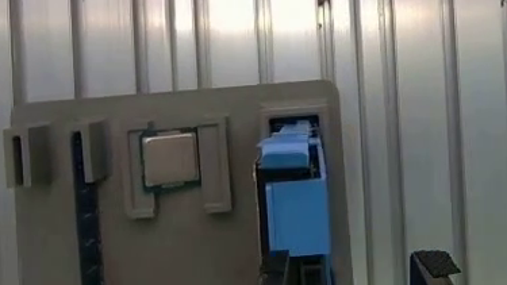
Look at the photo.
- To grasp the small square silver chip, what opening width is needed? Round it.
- Somewhere near 3 cm.
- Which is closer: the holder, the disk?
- The disk sits closer.
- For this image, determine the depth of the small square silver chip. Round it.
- Somewhere near 33 cm.
